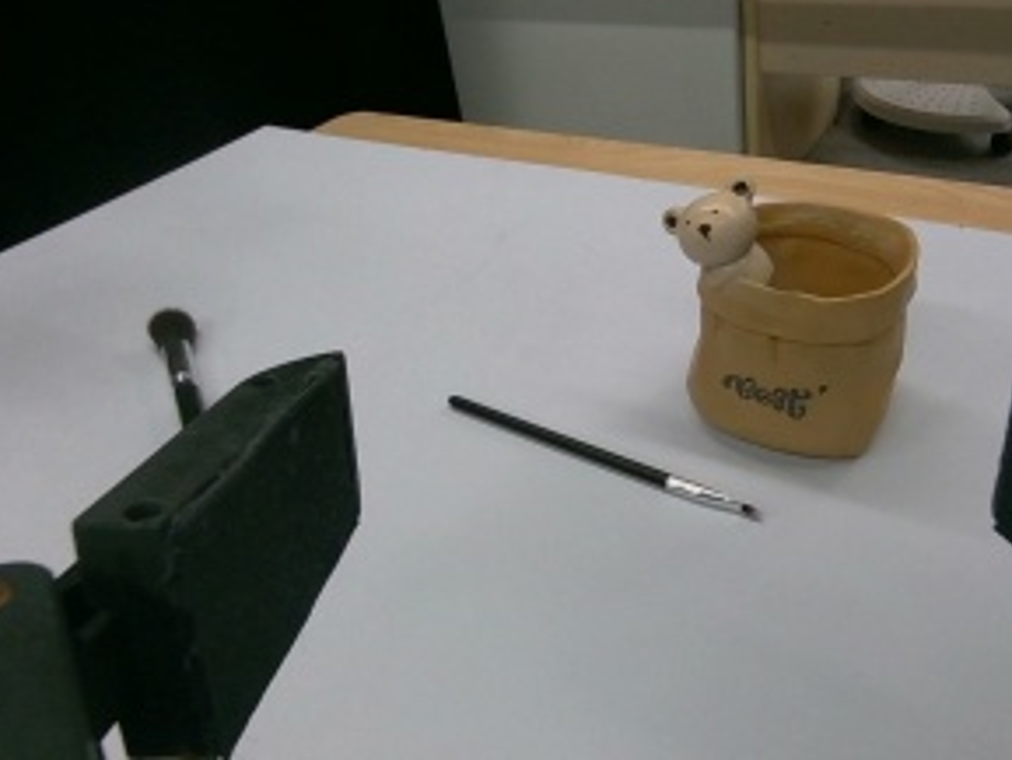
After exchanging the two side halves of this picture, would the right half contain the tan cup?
No
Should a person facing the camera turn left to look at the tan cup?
Yes
